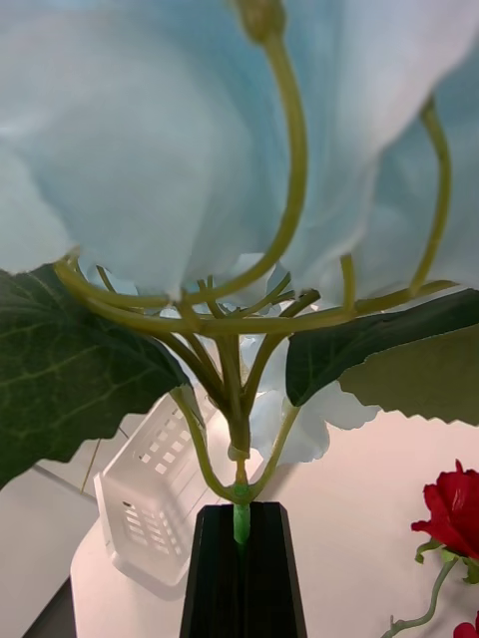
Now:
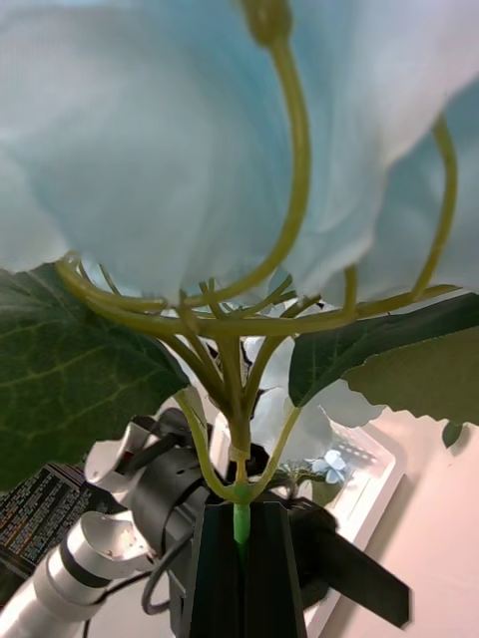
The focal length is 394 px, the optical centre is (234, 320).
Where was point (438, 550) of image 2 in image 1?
[341, 467]
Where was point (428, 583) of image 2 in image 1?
[328, 495]
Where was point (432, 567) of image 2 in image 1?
[333, 482]
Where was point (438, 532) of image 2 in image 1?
[343, 452]
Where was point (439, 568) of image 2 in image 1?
[340, 483]
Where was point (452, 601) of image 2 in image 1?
[347, 509]
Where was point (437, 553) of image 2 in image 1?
[340, 470]
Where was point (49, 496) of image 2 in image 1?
out of view
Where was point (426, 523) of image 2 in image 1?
[334, 445]
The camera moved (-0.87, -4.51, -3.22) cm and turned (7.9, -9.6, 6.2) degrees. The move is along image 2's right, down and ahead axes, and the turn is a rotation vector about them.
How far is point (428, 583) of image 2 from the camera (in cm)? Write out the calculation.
In image 1: (328, 495)
Lens distortion: too large to triangulate
Depth ≈ 44.0 cm
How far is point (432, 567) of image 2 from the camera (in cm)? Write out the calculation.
In image 1: (333, 482)
Lens distortion: too large to triangulate
Depth ≈ 44.8 cm
